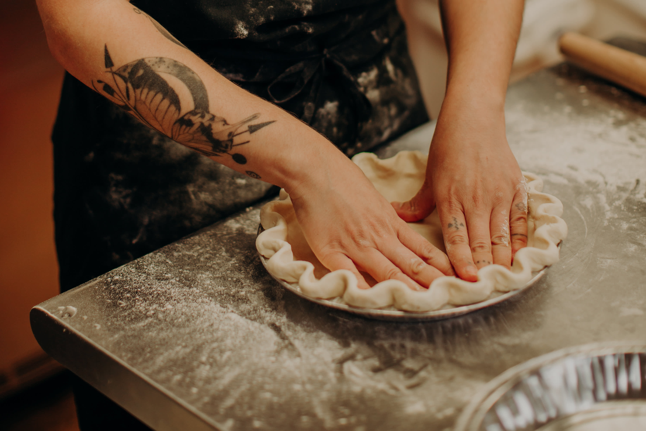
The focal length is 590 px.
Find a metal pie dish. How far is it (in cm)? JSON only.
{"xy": [405, 315], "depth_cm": 48.5}
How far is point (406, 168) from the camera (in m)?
0.706
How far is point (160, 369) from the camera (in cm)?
49.5
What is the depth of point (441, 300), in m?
0.484
